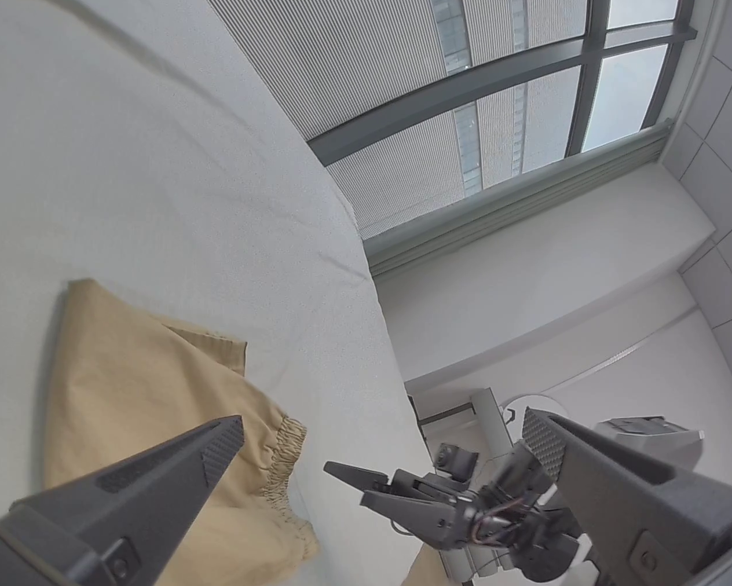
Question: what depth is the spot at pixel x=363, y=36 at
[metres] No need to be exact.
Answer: 0.96 metres.

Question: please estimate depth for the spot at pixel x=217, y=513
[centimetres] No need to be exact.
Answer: 20 centimetres.

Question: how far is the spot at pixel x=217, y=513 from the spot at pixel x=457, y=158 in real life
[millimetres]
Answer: 1799 millimetres.

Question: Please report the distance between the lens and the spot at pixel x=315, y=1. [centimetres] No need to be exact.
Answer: 79 centimetres.

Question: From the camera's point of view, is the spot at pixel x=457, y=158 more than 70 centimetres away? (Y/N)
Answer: Y.

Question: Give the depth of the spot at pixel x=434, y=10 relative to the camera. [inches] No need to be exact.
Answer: 35 inches.

